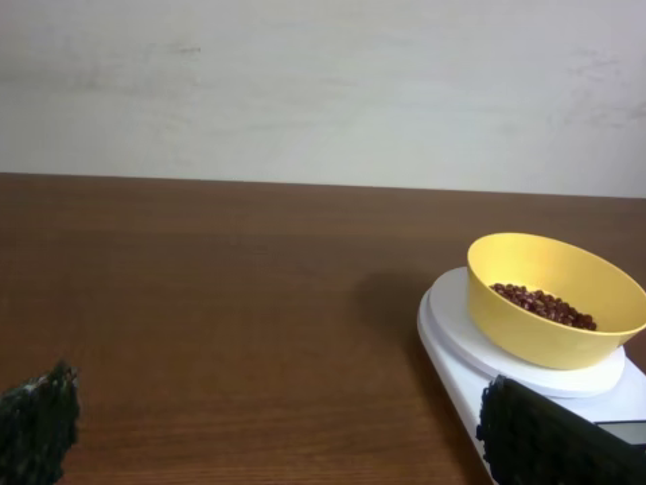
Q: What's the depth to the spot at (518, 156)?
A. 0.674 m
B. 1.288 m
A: A. 0.674 m
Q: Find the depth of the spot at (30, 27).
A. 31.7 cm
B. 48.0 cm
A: B. 48.0 cm
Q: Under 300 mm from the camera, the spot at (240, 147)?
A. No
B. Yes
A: A. No
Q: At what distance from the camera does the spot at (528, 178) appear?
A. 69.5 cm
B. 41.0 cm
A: A. 69.5 cm
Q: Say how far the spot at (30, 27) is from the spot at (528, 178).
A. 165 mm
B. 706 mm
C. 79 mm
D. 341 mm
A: B. 706 mm
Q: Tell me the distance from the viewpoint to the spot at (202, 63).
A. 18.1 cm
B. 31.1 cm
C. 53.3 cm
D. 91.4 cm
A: C. 53.3 cm
